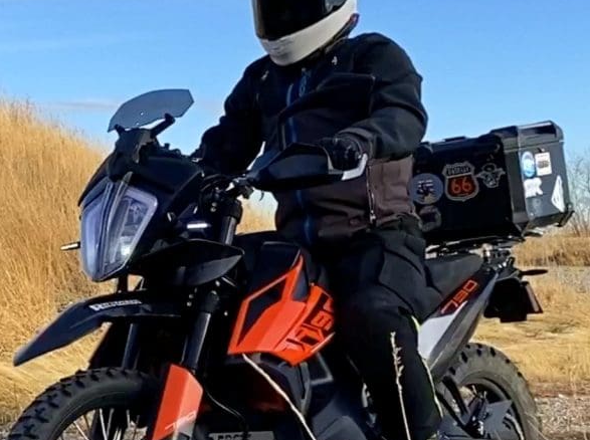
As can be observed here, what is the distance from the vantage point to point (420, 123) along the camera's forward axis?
399cm

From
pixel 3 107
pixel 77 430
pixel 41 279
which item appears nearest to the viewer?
pixel 77 430

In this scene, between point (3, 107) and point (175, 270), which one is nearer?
point (175, 270)

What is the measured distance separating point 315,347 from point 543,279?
44.7 feet

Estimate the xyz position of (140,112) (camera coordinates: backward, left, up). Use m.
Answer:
(-3.81, 0.45, 0.31)

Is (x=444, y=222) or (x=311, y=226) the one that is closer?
(x=311, y=226)

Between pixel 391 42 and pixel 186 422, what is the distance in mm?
1437

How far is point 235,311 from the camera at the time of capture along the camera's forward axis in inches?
145

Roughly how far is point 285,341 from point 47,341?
2.21 feet

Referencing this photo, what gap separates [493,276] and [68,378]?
73.4 inches

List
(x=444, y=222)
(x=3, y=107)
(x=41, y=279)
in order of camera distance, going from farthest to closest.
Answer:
(x=3, y=107) → (x=41, y=279) → (x=444, y=222)

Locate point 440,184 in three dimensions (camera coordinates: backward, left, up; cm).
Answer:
(-510, -57, 14)

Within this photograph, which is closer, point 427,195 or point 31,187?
point 427,195

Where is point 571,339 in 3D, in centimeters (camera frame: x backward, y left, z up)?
(-1249, -266, -115)

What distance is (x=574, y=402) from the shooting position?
28.2 ft

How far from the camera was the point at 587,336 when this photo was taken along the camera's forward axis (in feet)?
41.7

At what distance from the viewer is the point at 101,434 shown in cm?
345

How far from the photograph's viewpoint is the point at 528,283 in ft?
16.2

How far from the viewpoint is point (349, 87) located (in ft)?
12.2

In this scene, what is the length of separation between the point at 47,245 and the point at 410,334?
903 cm

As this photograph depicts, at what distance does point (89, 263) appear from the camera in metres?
3.43

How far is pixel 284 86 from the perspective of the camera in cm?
424

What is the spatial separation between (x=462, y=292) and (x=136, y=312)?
1444 mm
